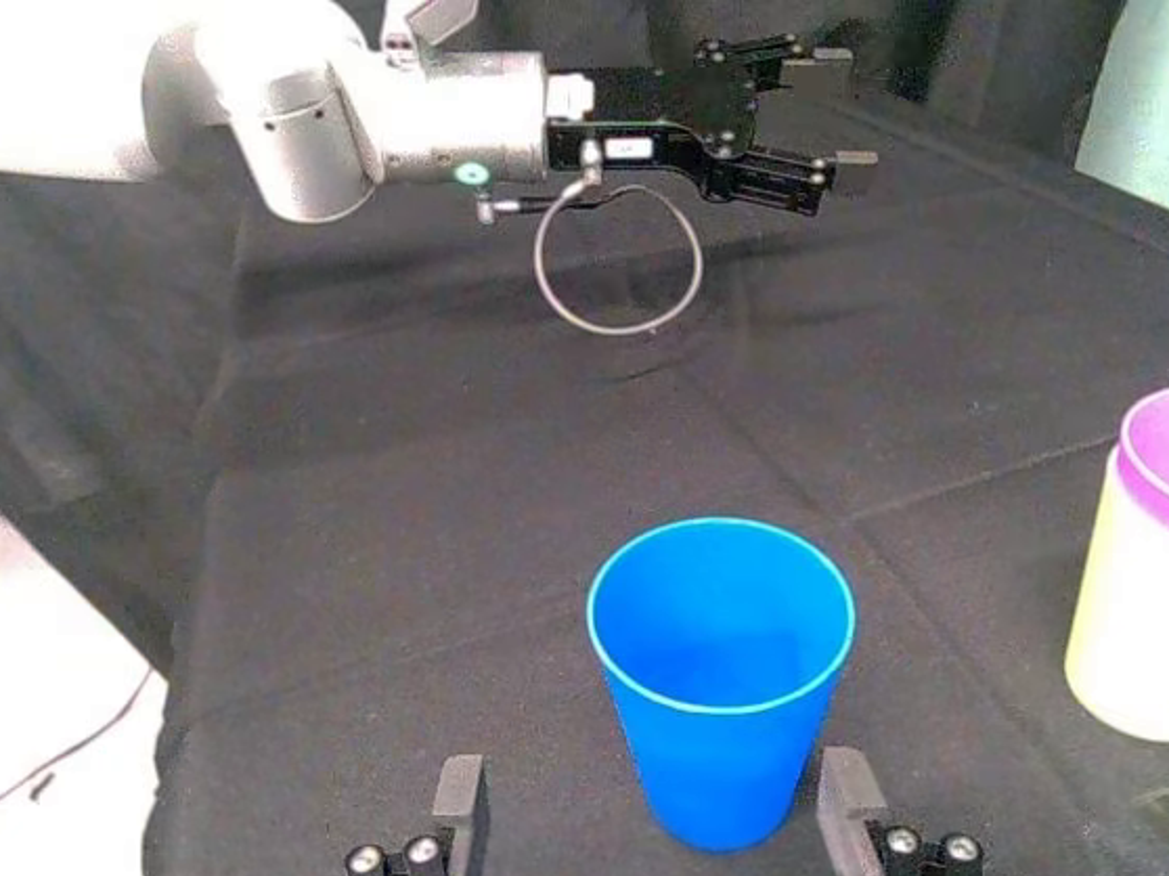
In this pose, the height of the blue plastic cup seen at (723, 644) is 8.2 centimeters.
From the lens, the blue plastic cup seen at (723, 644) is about 24.8 centimeters away.
